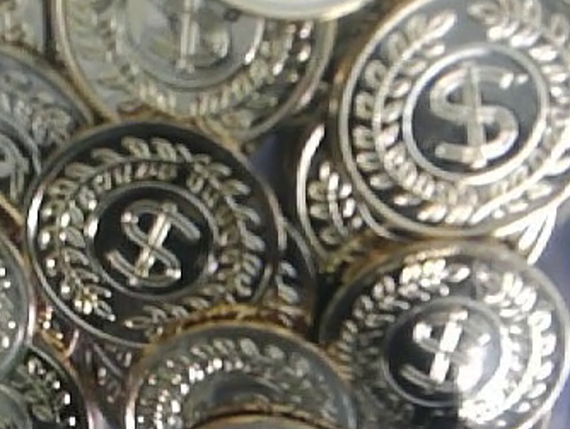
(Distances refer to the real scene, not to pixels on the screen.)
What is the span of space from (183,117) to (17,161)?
0.021m

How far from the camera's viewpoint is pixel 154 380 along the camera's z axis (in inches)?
4.39

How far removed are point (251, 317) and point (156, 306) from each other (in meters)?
0.013

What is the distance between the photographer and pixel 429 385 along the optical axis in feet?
0.371

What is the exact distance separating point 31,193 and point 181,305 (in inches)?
0.93

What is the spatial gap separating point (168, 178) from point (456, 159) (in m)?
0.036

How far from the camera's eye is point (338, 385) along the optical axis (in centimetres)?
11.3

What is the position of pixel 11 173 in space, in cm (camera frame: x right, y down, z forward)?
(-3.4, -0.5, 10.3)

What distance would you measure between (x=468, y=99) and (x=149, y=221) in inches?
1.64

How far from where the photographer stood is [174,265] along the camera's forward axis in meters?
0.107

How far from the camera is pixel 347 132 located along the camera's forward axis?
0.338 feet

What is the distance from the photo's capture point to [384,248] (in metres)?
0.108

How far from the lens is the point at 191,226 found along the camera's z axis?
4.16 inches

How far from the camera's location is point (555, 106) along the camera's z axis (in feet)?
0.339

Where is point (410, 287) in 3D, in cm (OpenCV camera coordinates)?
(1.6, 1.0, 10.9)

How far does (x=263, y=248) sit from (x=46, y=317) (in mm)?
30

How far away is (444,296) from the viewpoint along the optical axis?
0.109m

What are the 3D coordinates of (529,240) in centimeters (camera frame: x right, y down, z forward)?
(3.1, 0.3, 10.9)
